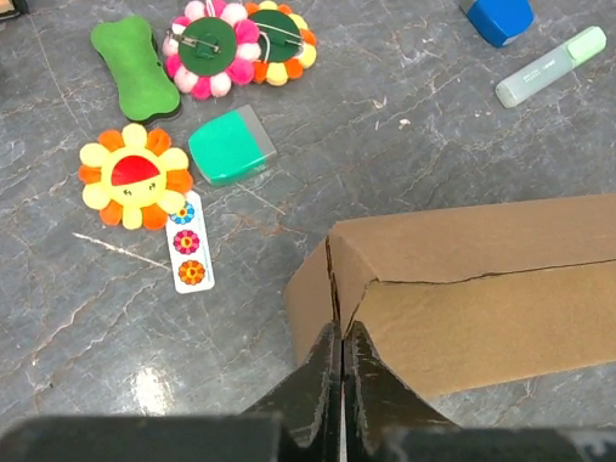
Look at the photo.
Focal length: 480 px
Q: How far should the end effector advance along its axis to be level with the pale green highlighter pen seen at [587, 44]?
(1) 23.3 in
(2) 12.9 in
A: 2
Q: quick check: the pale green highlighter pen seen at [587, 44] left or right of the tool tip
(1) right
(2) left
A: 1
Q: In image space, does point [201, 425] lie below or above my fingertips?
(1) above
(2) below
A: 2
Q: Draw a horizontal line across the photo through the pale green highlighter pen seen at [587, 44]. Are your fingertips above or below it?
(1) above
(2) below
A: 2
